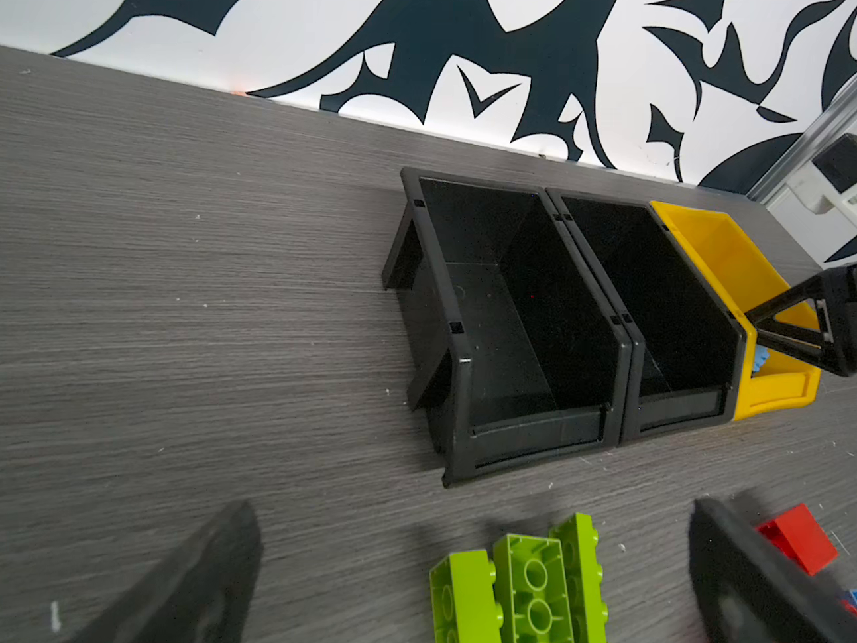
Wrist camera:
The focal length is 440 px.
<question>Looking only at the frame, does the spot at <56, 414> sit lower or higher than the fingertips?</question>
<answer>higher</answer>
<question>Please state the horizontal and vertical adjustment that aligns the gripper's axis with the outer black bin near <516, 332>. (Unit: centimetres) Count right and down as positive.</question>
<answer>(+4.2, +10.8)</answer>
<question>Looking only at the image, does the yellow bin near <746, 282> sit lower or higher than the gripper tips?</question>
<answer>higher</answer>
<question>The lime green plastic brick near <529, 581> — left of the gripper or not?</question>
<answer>no</answer>
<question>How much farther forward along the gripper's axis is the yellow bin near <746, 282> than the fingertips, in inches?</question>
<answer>12.6</answer>
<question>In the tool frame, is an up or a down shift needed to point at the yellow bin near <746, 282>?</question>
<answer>down</answer>
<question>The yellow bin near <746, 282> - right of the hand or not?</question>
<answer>yes</answer>
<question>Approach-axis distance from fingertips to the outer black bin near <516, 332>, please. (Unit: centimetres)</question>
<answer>23.5</answer>
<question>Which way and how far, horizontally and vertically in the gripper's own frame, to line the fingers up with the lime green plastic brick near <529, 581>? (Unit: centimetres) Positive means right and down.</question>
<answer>(+3.3, +14.4)</answer>
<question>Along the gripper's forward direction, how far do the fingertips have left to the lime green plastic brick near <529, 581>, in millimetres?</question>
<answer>74</answer>
